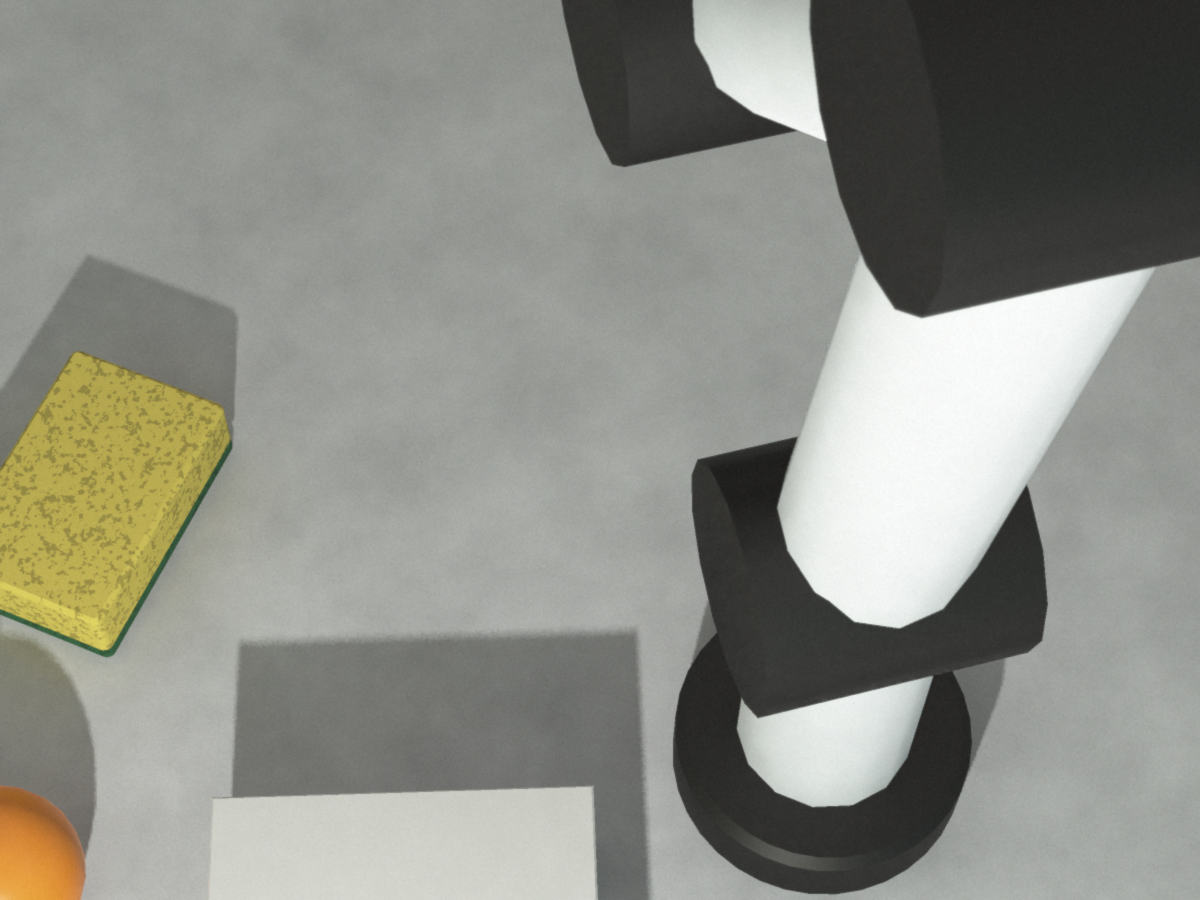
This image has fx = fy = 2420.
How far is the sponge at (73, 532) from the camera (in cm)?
101.0
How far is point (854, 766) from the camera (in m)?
0.900
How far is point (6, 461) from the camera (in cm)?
100.7
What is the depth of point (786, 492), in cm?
76.2
